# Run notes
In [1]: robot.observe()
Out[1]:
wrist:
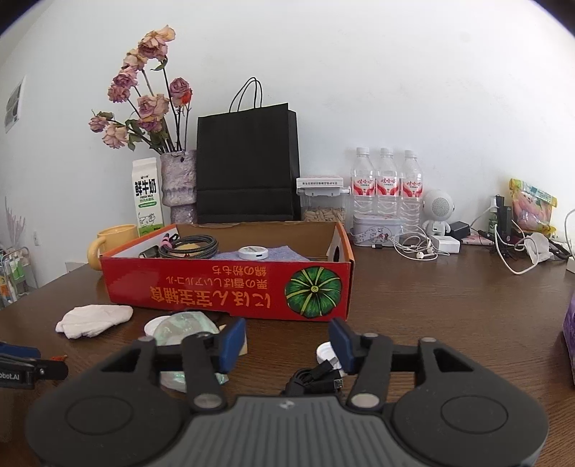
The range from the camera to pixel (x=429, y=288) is 14.1 inches.
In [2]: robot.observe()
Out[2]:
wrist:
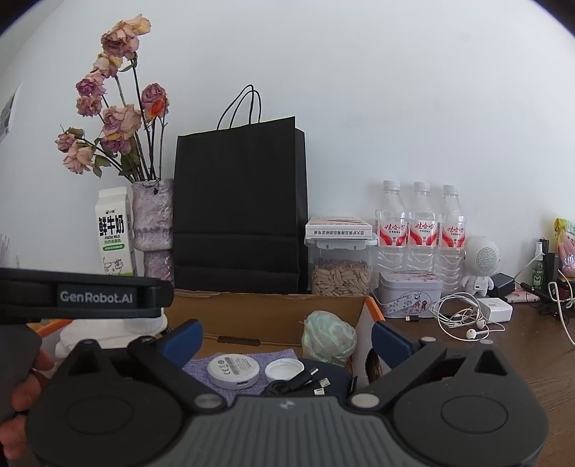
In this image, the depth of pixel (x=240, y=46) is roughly 19.5 inches.
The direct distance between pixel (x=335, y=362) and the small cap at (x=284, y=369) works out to 3.4 inches.
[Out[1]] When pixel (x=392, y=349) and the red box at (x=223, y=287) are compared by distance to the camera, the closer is pixel (x=392, y=349).
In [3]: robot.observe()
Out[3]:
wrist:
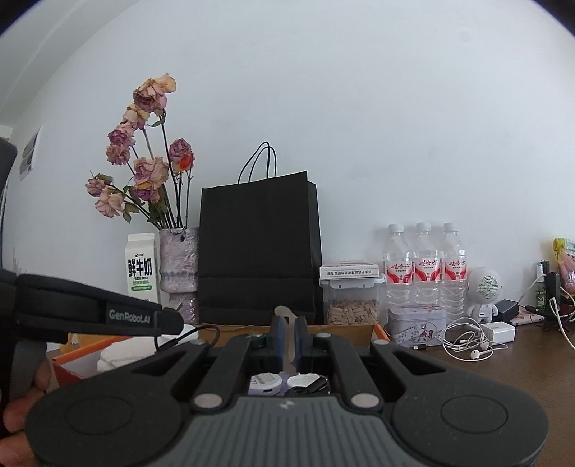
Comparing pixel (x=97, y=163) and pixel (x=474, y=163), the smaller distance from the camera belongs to pixel (x=474, y=163).
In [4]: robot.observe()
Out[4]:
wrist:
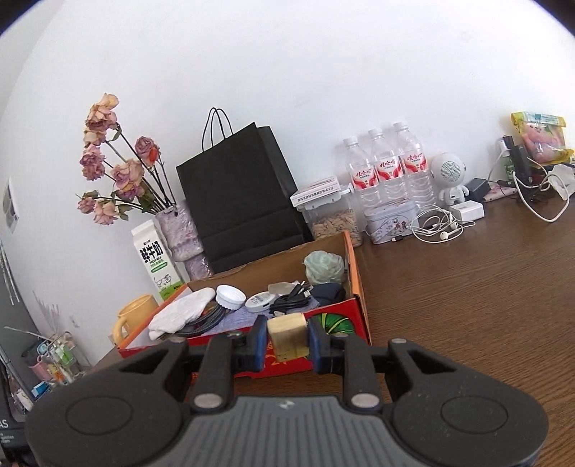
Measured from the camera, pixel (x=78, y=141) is 30.8 inches away.
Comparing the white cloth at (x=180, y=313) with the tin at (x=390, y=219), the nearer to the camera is the white cloth.
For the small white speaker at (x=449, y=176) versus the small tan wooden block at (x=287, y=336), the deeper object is the small white speaker.
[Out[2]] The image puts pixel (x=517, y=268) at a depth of 17.9 inches.
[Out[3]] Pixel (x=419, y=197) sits 21.2 inches from the camera.
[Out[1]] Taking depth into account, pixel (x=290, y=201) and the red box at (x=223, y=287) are 14.4 inches apart.
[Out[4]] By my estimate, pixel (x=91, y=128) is 16.0 inches from the camera.
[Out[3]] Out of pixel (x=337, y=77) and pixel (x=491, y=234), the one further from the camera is pixel (x=337, y=77).
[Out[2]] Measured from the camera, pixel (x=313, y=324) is 10.8 inches away.
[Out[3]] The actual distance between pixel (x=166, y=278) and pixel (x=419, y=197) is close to 23.8 inches.
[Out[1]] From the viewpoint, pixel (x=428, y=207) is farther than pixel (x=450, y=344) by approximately 14.1 inches.
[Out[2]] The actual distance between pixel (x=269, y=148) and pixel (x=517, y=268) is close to 23.8 inches.
